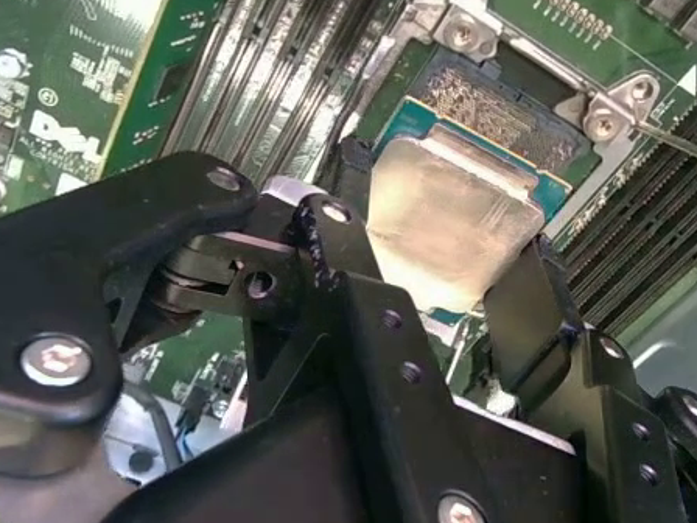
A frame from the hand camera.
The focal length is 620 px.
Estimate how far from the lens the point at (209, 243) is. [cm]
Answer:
10.1 cm
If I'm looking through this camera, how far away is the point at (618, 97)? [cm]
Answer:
16.0 cm
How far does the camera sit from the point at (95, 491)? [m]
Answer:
0.063 m
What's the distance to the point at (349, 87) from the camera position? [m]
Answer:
0.166 m
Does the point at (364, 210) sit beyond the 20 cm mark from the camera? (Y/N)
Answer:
N
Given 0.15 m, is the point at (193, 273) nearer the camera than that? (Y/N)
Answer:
Y
